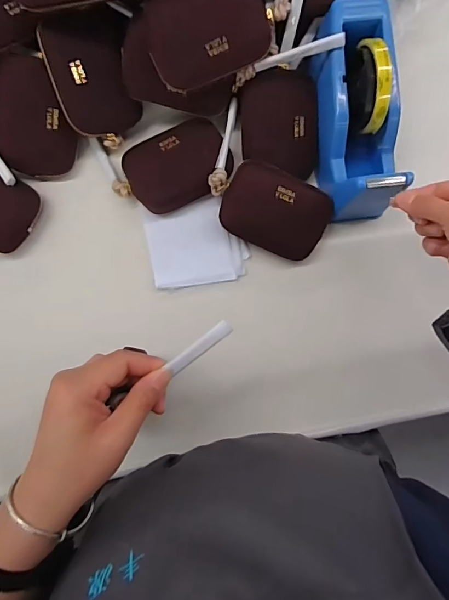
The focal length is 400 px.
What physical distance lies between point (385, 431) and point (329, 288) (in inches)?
9.20

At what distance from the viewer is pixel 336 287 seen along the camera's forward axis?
1.576 ft

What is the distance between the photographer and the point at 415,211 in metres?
0.370

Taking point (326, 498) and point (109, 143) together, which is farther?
point (109, 143)

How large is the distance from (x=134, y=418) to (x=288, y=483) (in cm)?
13.2

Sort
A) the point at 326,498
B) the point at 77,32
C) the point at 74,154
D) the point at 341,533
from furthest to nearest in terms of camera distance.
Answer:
the point at 74,154
the point at 77,32
the point at 326,498
the point at 341,533

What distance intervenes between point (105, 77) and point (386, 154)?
31.0 cm

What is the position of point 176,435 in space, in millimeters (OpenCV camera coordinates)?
(-57, 158, 467)

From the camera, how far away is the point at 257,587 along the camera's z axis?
0.225m

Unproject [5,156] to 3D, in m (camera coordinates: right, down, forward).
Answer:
(-0.239, -0.157, 0.437)

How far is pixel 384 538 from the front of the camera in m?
0.245

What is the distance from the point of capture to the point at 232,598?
0.221m

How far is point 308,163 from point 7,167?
33.3 centimetres

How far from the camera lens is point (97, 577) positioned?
25.4cm

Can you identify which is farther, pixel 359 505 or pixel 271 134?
pixel 271 134

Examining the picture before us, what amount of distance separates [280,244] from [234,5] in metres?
0.236

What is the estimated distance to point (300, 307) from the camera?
486 millimetres

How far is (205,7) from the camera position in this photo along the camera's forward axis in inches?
15.05

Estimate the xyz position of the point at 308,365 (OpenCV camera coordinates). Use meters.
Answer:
(0.102, 0.080, 0.487)

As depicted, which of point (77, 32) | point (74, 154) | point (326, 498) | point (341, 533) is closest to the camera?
point (341, 533)

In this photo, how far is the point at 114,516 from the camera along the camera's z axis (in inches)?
11.96

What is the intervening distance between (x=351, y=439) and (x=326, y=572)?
0.829 ft

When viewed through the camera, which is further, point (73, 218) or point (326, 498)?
point (73, 218)
